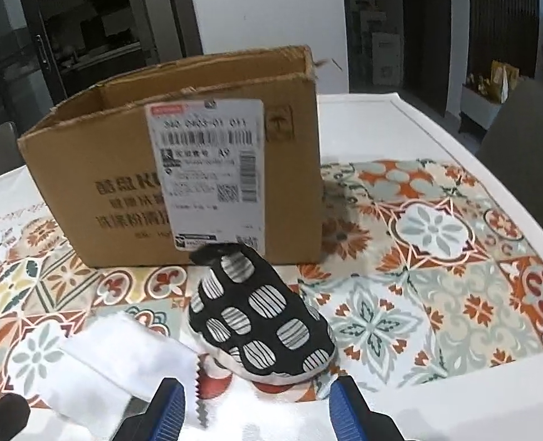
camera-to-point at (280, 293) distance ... 17.5cm.
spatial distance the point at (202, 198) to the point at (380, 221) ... 16.7cm.
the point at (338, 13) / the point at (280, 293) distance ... 138.6cm.
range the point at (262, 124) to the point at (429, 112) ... 293.8cm.
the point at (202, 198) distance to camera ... 23.7cm.
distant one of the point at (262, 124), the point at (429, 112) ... The point at (429, 112).
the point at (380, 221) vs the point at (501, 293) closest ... The point at (501, 293).
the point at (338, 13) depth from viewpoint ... 119.8cm.
